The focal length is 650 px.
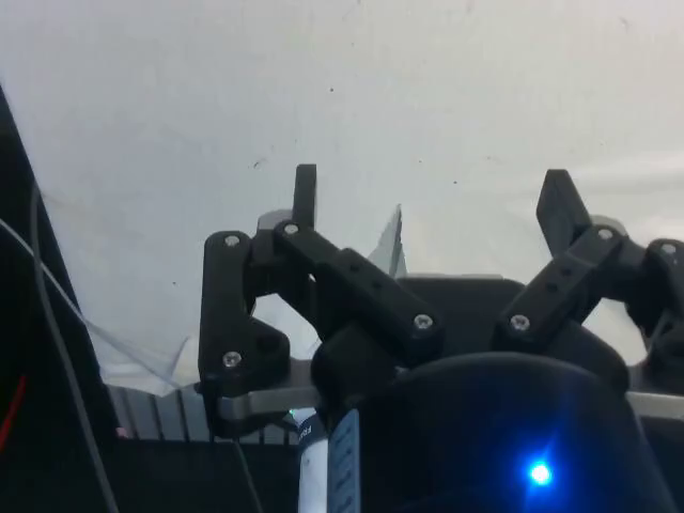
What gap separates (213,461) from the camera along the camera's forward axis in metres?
1.04

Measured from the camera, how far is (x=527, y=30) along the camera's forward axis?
0.55 meters

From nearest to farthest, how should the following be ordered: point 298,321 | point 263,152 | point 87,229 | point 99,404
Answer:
point 263,152 → point 87,229 → point 298,321 → point 99,404

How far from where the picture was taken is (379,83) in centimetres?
58.5

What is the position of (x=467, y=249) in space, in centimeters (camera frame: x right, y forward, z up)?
(13.9, 73.4, 2.1)

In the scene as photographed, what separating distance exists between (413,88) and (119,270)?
1.339ft

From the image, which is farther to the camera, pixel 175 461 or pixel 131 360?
pixel 175 461

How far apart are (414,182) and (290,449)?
567mm

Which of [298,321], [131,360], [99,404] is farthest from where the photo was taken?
[99,404]

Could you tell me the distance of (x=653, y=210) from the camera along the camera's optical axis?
69.0 cm

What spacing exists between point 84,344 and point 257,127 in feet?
1.43

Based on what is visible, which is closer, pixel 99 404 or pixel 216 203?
pixel 216 203

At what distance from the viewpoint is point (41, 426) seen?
1019 millimetres

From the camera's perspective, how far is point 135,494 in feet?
3.35

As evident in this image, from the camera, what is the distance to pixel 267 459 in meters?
1.05

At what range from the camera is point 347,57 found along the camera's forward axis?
56.7cm

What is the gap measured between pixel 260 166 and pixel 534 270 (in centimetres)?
33.8

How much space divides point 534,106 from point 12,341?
736mm

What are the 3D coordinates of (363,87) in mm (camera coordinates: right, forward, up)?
(18, 588, 163)

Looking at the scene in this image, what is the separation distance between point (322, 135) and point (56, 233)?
325mm

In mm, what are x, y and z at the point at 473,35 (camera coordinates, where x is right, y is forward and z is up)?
(109, 551, 196)

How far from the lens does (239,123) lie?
61.9 cm

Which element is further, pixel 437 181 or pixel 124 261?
pixel 124 261
